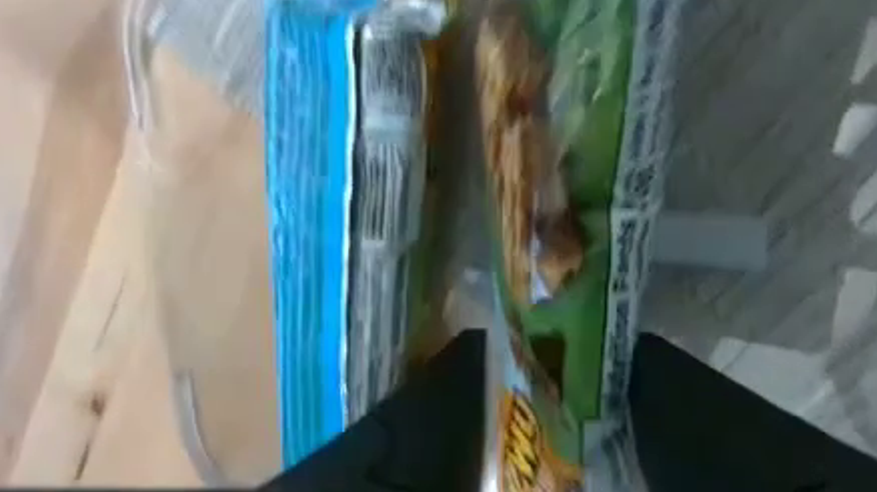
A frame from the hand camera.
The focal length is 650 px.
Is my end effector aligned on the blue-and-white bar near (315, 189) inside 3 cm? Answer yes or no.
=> No
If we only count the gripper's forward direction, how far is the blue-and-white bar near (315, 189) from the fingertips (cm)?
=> Around 1.8 cm
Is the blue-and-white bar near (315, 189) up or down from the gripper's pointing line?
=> Up
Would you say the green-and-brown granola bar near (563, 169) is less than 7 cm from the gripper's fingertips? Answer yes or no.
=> Yes
